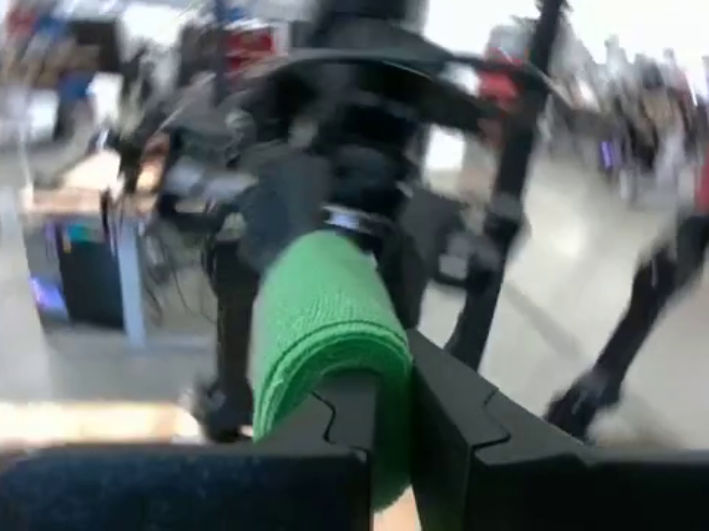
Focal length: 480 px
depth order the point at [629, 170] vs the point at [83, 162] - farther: The point at [629, 170]
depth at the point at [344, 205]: 0.23 m
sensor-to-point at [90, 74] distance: 3.81 m
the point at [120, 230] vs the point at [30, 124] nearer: The point at [120, 230]
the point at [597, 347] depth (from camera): 2.76 m
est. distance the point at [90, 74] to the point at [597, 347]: 4.20 m
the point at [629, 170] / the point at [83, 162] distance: 4.71 m
